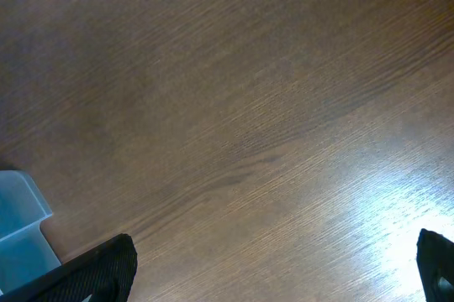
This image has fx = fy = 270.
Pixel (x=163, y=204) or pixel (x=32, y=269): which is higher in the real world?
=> It's pixel (x=32, y=269).
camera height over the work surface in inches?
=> The camera is at 12.8 in.
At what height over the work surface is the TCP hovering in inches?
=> The tips are 9.1 in up.
